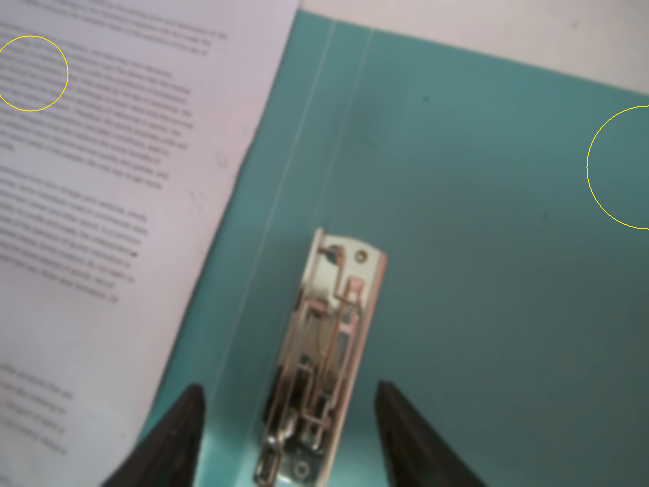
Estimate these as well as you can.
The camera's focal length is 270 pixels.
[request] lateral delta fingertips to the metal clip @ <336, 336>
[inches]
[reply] 1 inch to the right.
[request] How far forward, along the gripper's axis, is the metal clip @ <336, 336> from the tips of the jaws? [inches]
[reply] ~1 inch.
